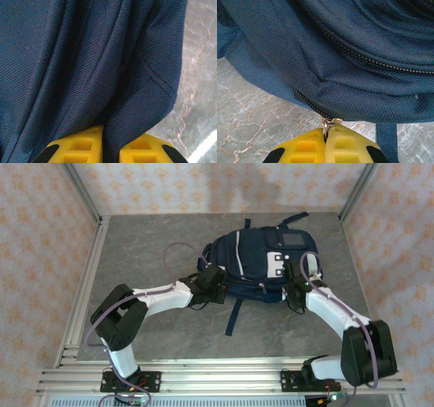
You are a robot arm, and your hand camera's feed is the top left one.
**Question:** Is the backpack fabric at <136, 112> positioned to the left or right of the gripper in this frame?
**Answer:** right

